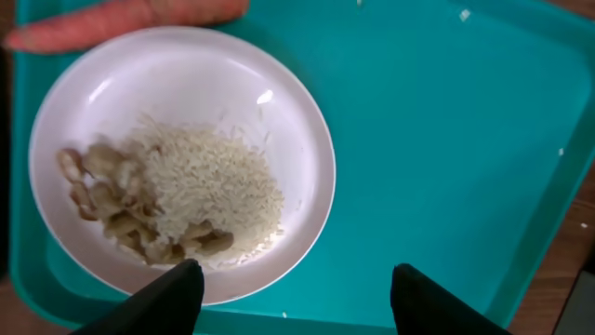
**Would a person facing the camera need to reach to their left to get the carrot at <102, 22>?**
no

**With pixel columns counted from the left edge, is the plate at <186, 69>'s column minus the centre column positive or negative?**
negative

